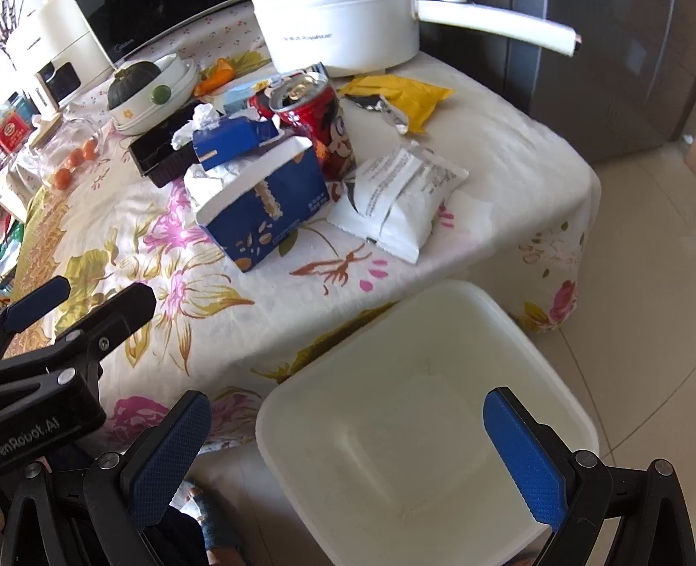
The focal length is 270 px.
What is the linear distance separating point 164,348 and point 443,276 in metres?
0.216

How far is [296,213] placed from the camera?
0.724 feet

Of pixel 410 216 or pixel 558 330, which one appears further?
pixel 558 330

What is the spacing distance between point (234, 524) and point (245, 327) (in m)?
0.418

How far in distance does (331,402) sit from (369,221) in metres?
0.160

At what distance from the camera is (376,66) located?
31.1cm

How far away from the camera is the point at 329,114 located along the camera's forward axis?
210 mm

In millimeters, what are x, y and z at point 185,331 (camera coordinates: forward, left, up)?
(215, 124, -30)

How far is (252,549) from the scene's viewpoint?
0.361 meters

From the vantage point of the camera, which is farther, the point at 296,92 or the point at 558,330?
the point at 558,330

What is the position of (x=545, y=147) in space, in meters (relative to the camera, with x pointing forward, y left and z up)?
(0.244, -0.203, 0.148)

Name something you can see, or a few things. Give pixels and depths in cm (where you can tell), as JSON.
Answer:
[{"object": "white bin", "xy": [435, 305]}, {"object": "blue carton", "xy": [270, 209], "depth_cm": 20.0}, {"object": "yellow packet", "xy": [405, 96], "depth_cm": 29.1}]

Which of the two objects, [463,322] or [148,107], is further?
[148,107]

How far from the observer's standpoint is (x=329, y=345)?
0.216 m

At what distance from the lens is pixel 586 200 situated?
208 millimetres

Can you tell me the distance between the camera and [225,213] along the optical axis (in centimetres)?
17.7

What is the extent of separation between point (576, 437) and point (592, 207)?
8.21 inches

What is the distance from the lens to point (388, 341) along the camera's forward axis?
248 millimetres
